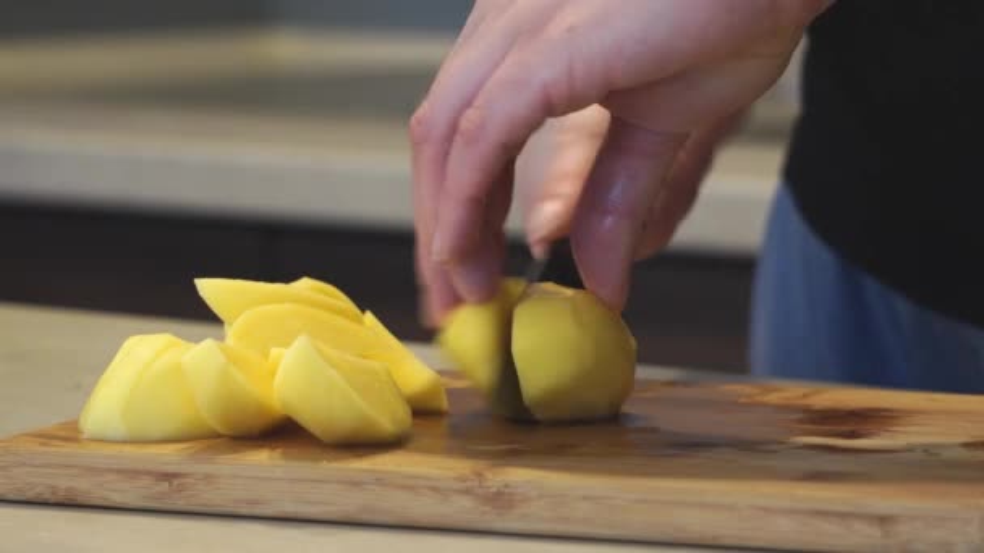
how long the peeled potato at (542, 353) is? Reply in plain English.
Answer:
A ruler laid along the peeled potato at (542, 353) would read about 7 centimeters.
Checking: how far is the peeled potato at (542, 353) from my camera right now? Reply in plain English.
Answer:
From the viewpoint of this photo, the peeled potato at (542, 353) is 95 centimeters away.
